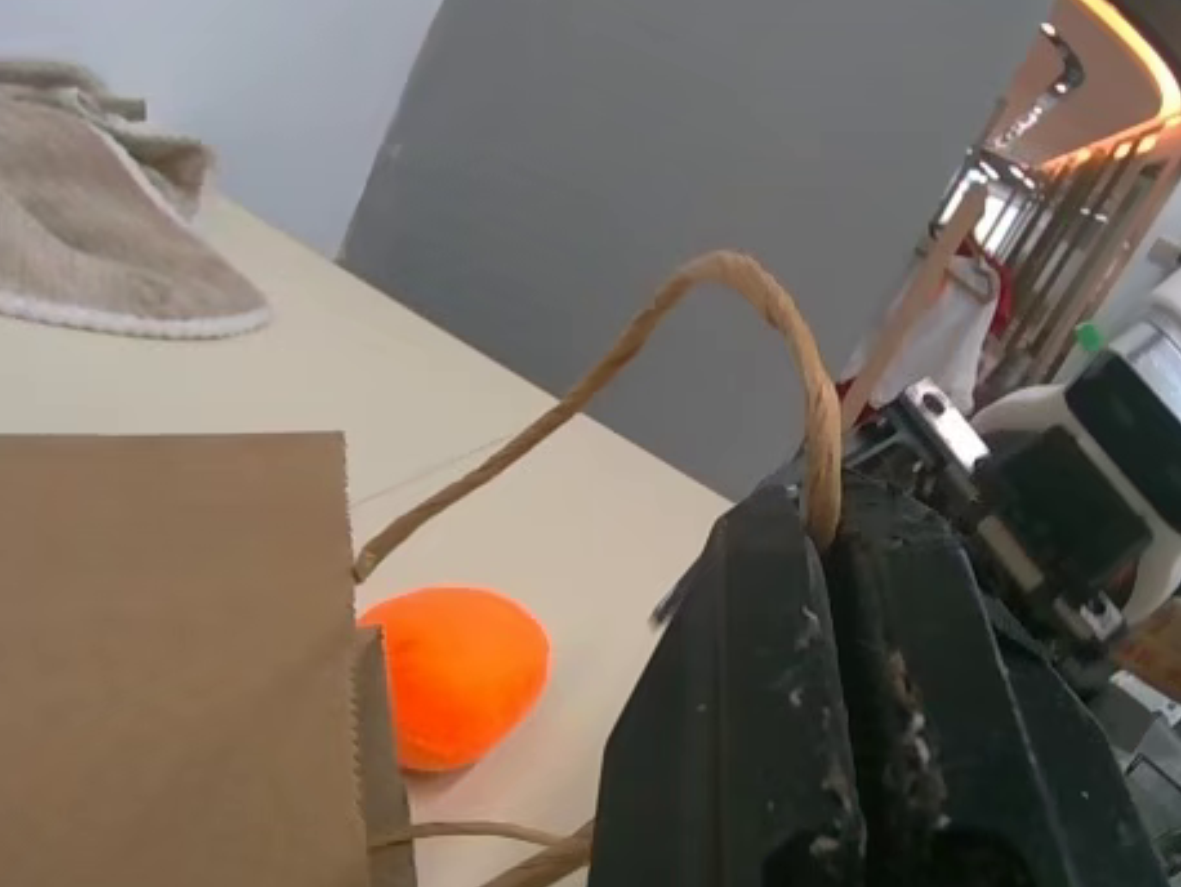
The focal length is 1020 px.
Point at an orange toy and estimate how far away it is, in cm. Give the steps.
Pixel: (465, 651)
Edge pixels: (442, 589), (487, 748)
Apparent size = √((487 − 442)² + (748 − 589)²) = 165 px
Physical size ≈ 5.9 cm
Distance from the camera = focal length × physical size ÷ apparent size = 1020 × 5.9 ÷ 165 = 36.5 cm
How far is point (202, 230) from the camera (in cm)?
66.3
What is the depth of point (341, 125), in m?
0.89
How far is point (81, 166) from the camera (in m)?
0.56
